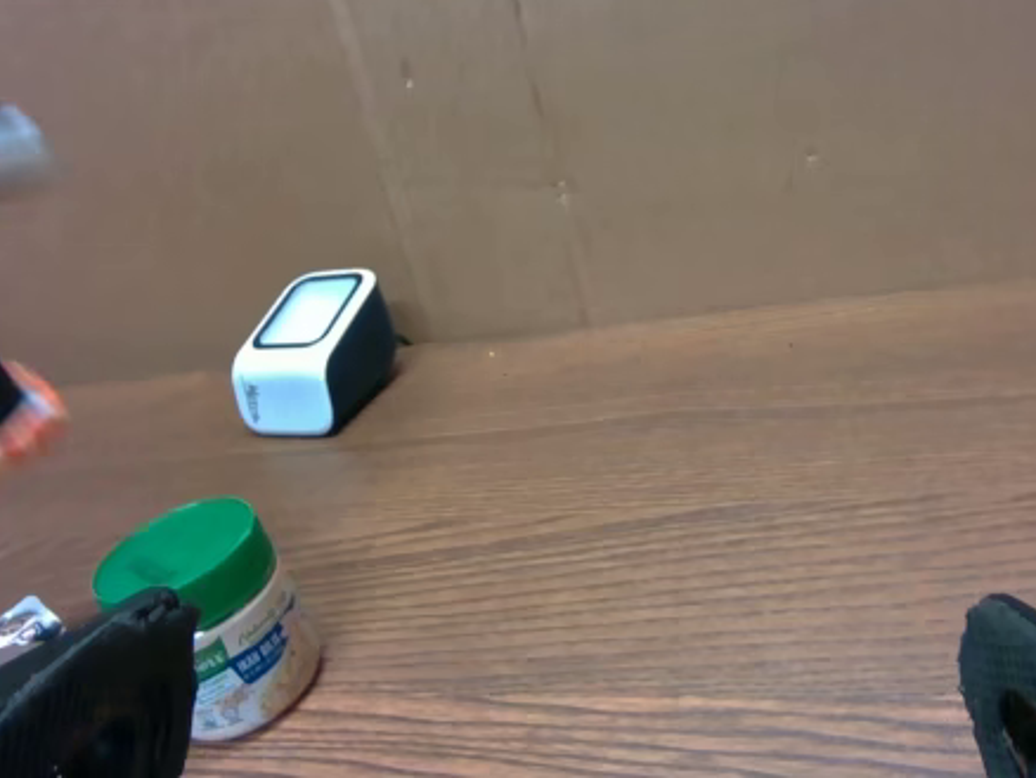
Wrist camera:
**I'd like to know the width of the white barcode scanner at pixel 311,372. Answer in cm. Round it. Format: JSON**
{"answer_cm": 14}

**Need the farther of the jar and the white barcode scanner at pixel 311,372 from the camera. Format: JSON**
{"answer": "white barcode scanner"}

